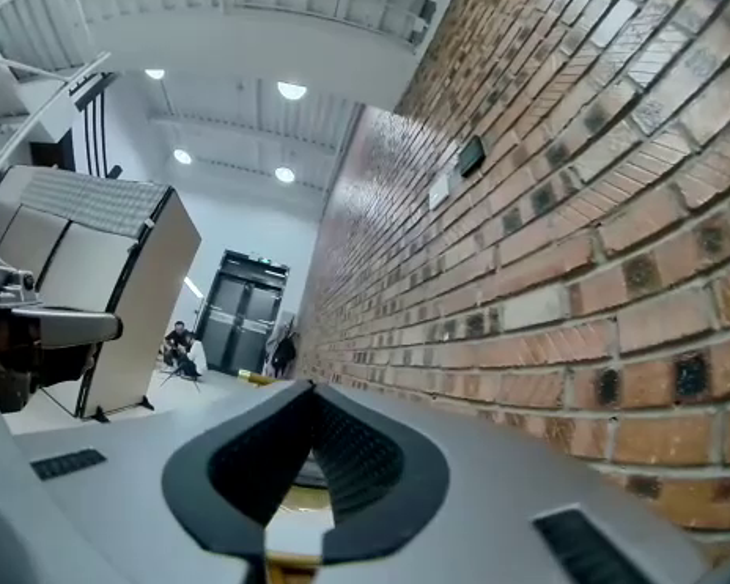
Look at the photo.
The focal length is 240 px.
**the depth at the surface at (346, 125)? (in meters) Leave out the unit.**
4.37

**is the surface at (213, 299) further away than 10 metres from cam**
no

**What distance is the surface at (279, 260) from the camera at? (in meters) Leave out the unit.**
6.02

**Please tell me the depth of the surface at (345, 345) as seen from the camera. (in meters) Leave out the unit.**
1.28

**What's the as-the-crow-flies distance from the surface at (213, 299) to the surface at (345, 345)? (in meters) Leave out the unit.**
5.51

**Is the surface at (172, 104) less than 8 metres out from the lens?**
yes

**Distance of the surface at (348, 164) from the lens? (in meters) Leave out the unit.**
3.39

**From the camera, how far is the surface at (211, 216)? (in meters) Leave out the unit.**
5.54

